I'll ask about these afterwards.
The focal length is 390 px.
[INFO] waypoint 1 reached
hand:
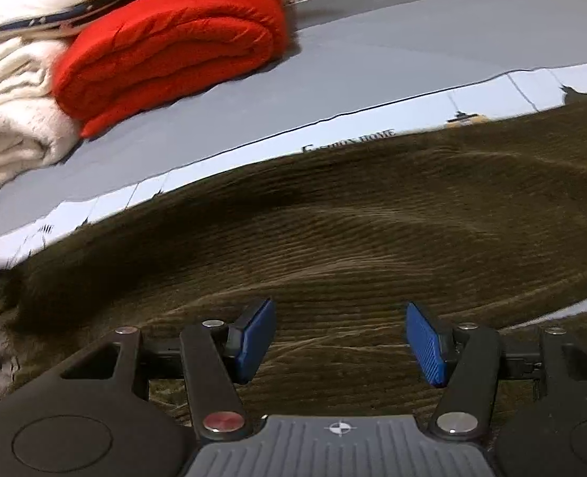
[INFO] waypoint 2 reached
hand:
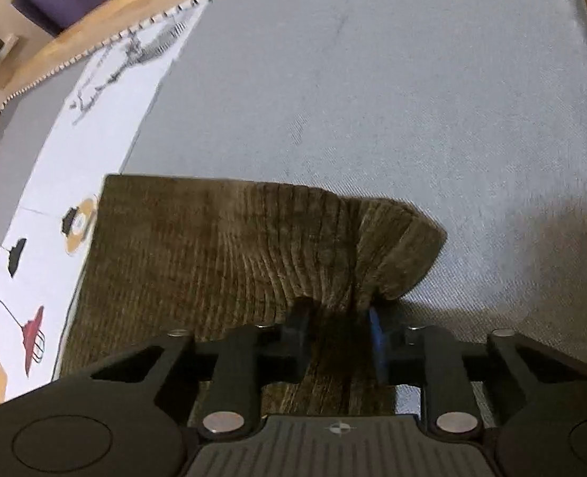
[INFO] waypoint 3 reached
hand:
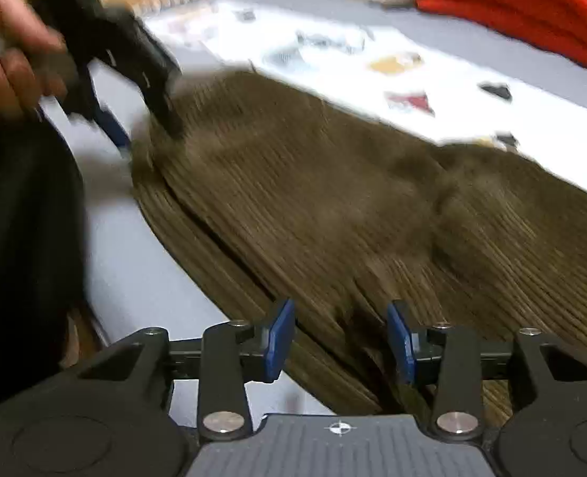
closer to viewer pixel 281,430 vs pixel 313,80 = Pixel 281,430.
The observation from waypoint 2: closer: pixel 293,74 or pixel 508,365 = Pixel 508,365.
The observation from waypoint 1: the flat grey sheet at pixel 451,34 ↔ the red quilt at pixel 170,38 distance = 55.4 cm.
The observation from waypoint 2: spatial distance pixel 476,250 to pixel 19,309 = 44.4 cm.
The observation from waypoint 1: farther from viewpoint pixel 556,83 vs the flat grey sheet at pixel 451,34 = The flat grey sheet at pixel 451,34.
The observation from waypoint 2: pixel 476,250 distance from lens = 15.0 cm.
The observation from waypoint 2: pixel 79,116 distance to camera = 45.7 cm.
